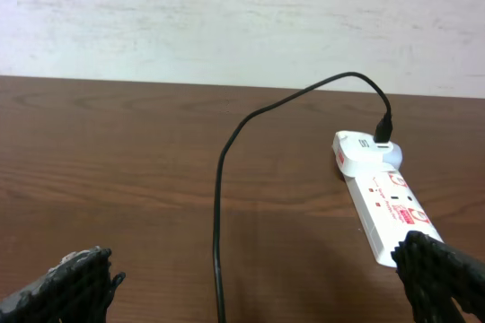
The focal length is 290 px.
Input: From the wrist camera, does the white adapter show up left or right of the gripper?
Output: right
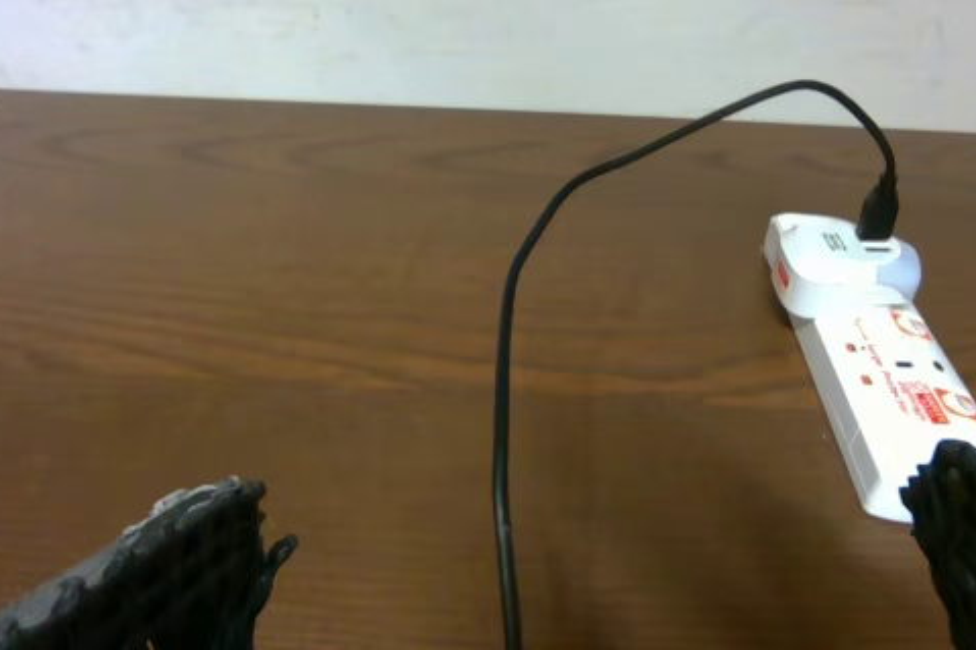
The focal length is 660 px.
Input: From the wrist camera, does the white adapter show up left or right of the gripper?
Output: right
